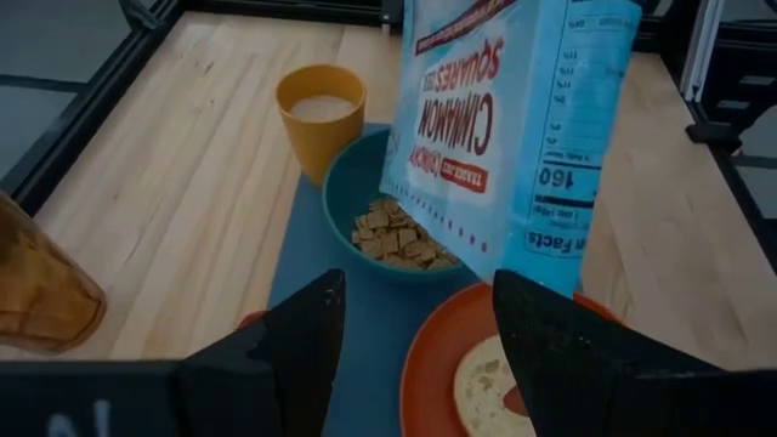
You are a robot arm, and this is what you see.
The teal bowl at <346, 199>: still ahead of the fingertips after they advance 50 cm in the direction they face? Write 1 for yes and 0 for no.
0

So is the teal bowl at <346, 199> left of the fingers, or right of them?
left

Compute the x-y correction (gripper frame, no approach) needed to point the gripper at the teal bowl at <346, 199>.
left: 5.1 cm, down: 4.8 cm

